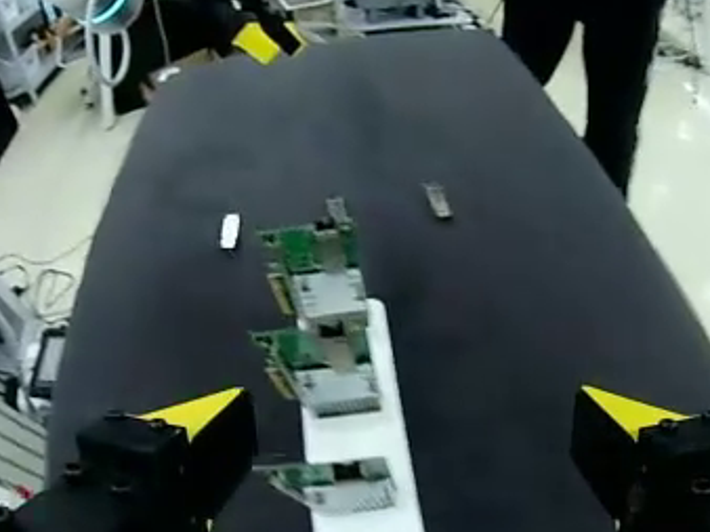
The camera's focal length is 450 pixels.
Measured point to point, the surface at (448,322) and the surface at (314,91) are 45.9 cm apart.
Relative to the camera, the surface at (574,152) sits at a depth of 51.1 cm.
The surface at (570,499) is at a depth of 27.8 cm.
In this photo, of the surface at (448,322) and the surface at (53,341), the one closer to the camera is the surface at (448,322).
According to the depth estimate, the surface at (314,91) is 67.4 cm from the camera.
